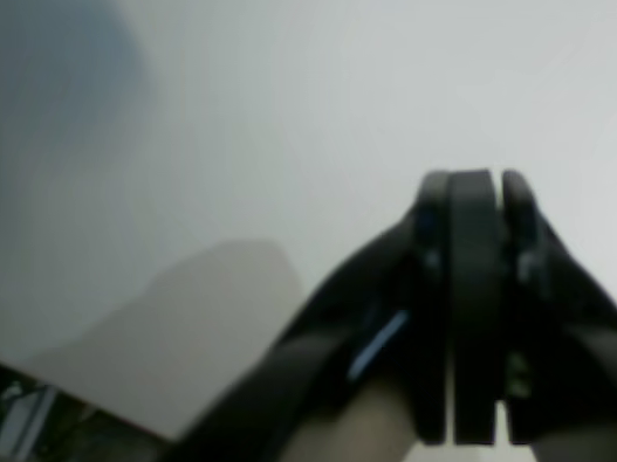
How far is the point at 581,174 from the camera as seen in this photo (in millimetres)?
189

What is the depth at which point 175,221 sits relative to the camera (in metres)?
0.21

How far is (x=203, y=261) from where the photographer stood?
205mm

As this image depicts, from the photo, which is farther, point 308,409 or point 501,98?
point 501,98

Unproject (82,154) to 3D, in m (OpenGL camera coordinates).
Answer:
(-0.064, 0.022, -0.212)

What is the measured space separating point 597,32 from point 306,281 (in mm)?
122

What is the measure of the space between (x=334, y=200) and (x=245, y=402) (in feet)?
0.43

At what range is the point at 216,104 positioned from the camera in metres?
0.21

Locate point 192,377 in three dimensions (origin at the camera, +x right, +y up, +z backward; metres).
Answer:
(-0.033, -0.044, -0.203)

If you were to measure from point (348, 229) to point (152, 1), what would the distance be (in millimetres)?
90

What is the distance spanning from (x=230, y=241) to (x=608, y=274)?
11.7cm

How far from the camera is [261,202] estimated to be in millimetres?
203

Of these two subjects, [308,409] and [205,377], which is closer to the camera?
[308,409]

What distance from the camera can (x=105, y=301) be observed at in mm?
209

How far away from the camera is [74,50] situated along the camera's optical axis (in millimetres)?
214

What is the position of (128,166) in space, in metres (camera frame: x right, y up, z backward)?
(-0.051, 0.019, -0.210)

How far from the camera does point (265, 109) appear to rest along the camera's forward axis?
205 mm

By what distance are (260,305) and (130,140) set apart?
63 mm

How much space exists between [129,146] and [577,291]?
15.8 centimetres

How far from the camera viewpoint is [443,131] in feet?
0.64

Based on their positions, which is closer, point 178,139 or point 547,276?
point 547,276
